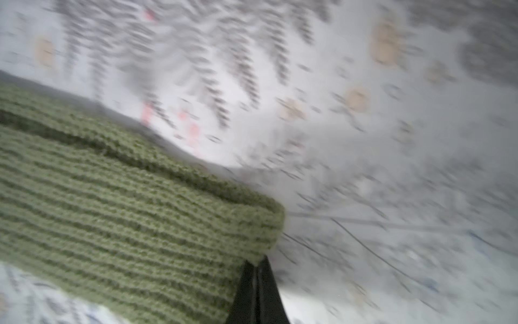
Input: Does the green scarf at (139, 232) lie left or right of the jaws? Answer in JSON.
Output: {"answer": "left"}
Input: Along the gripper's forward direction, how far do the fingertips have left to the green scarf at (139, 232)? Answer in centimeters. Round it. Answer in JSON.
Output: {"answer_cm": 1}
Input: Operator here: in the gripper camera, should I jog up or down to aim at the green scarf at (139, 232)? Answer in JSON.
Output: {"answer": "up"}
